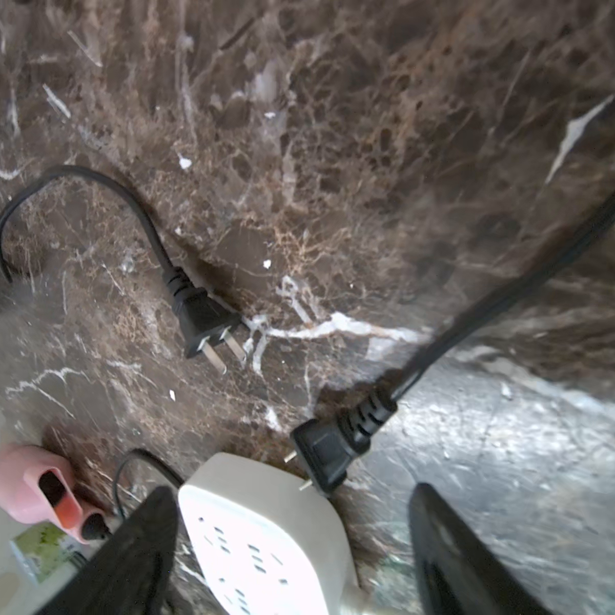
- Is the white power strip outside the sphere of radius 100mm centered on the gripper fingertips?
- No
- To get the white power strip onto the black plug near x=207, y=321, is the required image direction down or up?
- Up
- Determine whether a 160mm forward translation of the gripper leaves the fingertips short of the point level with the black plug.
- No
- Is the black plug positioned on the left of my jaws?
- Yes
